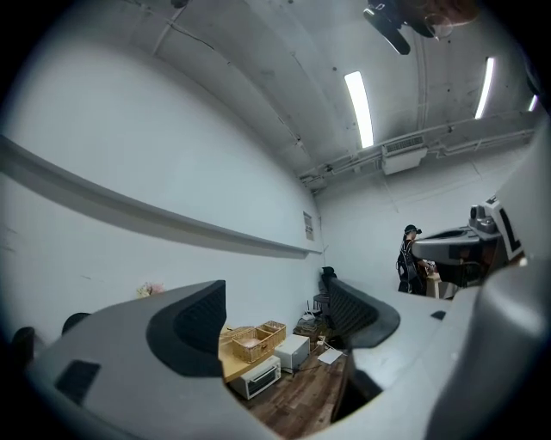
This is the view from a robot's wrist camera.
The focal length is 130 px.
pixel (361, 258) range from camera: 236.3 centimeters.
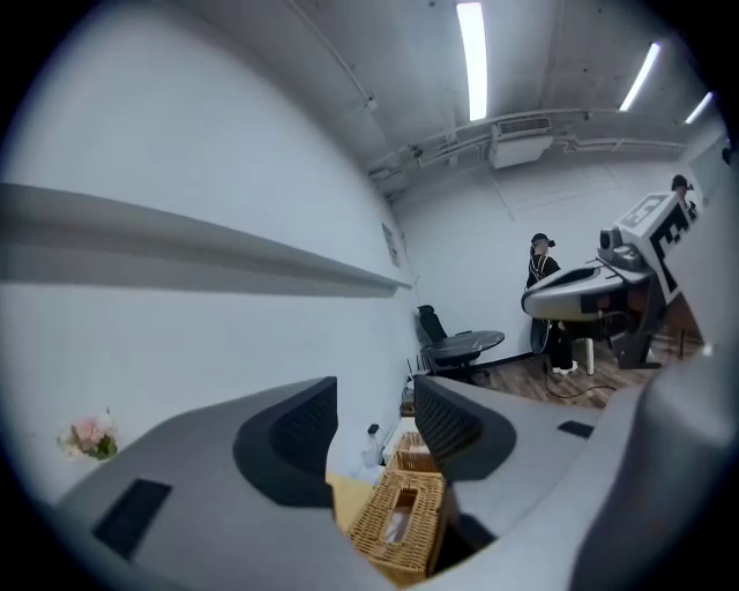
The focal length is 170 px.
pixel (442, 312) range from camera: 251.8 centimeters.
